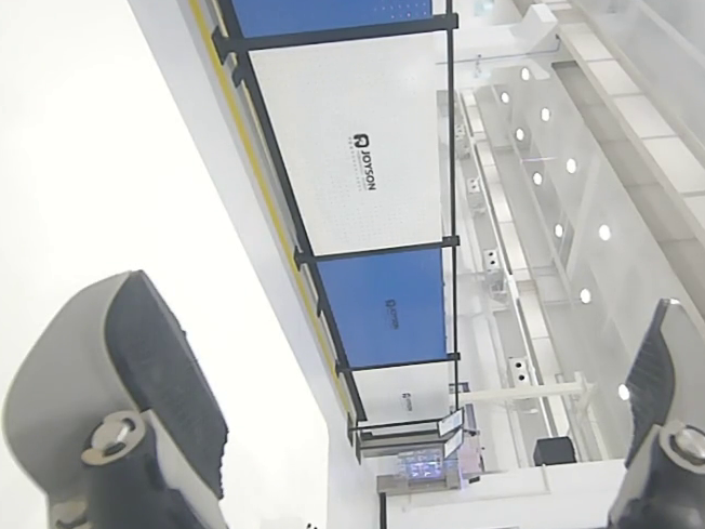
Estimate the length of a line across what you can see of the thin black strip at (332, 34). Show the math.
Actual size ≈ 105.1 cm
Edge pixels: (226, 47), (458, 20)
Size in the image = √((458 - 226)² + (47 - 20)²) = 234 px
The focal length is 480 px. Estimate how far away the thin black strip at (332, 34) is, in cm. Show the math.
Distance from the camera = focal length × actual size / size in the image = 480 × 105.1 / 234 = 215.6 cm
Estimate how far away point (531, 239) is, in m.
5.93
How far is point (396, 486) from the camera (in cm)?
422.5
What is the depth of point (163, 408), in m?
0.09
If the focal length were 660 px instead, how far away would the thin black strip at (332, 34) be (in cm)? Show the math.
Distance from the camera = focal length × actual size / size in the image = 660 × 105.1 / 234 = 296.4 cm
